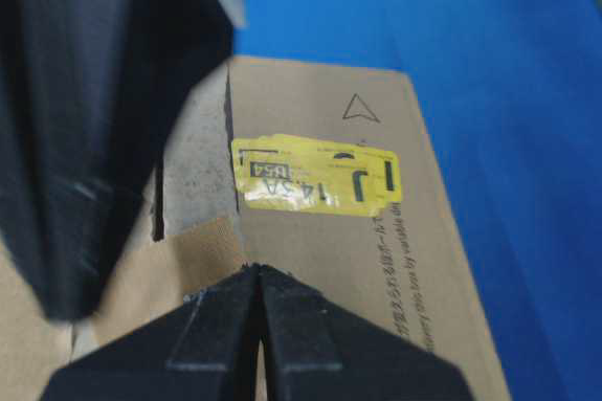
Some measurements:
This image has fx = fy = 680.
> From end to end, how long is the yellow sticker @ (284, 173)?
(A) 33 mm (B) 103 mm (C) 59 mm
C
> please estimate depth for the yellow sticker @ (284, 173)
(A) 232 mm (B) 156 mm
A
